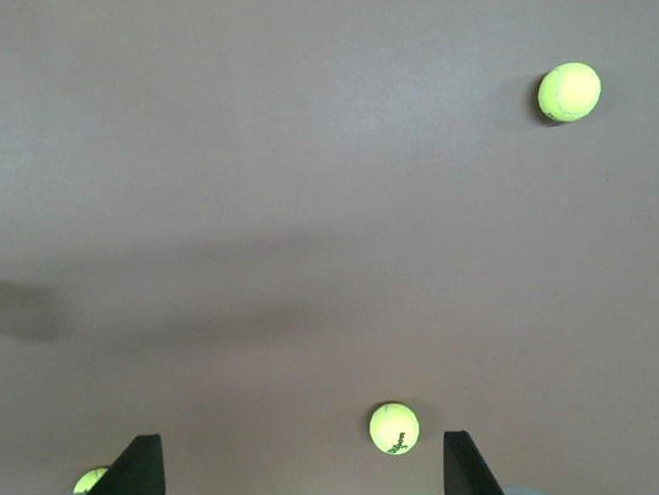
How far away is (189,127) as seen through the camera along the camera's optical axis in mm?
621

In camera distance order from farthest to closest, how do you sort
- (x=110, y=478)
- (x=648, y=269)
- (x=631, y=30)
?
(x=648, y=269) → (x=631, y=30) → (x=110, y=478)

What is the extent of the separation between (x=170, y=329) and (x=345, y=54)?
0.438 metres

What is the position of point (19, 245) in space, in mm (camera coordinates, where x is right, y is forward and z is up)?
(-427, 657, 2)

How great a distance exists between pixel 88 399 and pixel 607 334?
0.758 metres

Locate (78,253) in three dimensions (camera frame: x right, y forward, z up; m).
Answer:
(-0.345, 0.656, -0.008)

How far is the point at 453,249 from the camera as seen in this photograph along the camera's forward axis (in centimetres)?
64.1

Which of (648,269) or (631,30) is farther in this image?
(648,269)

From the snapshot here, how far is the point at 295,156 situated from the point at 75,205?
303mm

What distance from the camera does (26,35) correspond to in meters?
0.605

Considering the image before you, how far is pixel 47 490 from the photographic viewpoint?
72.9 cm

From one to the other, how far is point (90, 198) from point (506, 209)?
21.86 inches

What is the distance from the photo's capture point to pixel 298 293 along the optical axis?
65.9 cm

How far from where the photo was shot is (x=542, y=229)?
2.075 ft

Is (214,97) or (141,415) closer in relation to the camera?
(214,97)

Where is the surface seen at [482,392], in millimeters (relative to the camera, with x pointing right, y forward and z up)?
(222, 678, -210)

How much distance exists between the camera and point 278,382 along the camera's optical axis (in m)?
0.684

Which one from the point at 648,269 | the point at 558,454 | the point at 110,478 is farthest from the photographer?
the point at 558,454

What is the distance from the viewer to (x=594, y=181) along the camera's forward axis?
0.619 meters

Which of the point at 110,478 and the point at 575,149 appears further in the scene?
the point at 575,149

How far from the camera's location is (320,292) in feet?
2.157

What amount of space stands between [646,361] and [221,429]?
624 millimetres

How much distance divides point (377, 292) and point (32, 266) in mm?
480
